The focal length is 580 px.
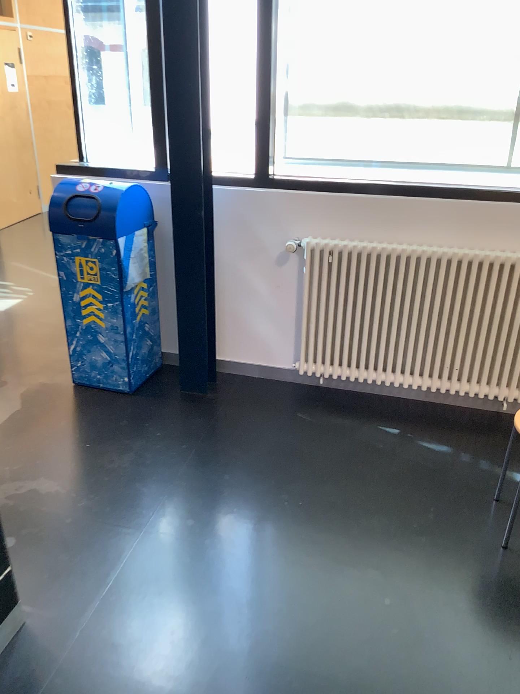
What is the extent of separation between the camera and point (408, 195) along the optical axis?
8.94ft

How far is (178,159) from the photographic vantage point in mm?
2623

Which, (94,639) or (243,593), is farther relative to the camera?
(243,593)

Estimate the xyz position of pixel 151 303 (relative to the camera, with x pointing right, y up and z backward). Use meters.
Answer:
(-0.59, 0.20, -3.18)

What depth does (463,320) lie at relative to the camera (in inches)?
110

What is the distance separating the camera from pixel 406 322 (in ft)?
9.50

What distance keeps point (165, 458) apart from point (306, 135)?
5.67 feet

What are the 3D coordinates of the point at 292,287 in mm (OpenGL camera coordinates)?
(176, 273, -3027)

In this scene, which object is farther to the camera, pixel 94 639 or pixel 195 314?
pixel 195 314

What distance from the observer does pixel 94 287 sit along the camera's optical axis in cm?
287

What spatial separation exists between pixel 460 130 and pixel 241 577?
2.19 m

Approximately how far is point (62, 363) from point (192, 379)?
0.86 m

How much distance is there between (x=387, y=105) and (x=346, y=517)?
1.89m

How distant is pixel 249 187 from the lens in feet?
9.53

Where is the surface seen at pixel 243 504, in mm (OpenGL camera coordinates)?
(-61, -660, -2312)

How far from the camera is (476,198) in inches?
104

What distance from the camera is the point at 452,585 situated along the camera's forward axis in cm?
196

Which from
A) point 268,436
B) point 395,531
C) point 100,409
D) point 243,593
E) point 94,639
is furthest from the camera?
point 100,409

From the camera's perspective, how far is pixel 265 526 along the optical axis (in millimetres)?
2199

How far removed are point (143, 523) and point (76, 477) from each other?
16.9 inches

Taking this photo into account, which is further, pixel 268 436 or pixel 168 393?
pixel 168 393

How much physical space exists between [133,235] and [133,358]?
66cm

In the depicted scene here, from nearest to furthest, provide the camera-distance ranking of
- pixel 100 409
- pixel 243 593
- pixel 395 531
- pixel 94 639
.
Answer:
pixel 94 639, pixel 243 593, pixel 395 531, pixel 100 409
